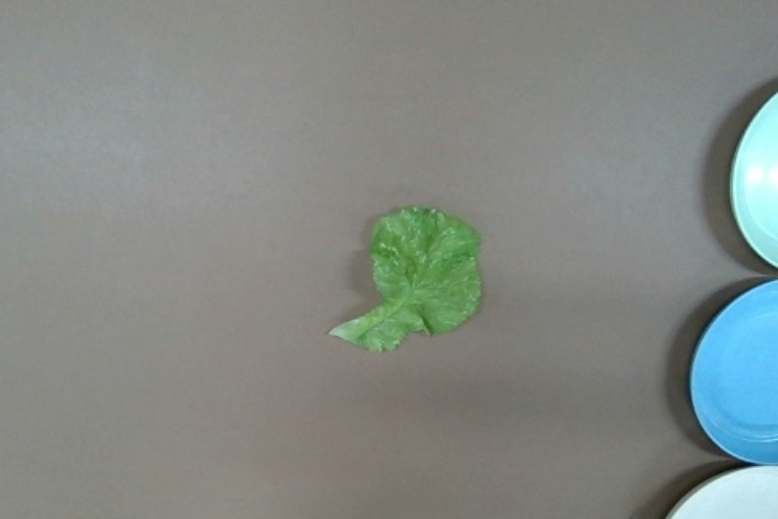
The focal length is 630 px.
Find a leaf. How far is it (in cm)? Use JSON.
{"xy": [426, 277], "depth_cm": 61.4}
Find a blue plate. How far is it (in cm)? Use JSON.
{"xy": [770, 360], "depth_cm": 64.4}
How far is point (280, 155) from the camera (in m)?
0.60
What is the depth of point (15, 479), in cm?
65.5
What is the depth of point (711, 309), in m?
0.64
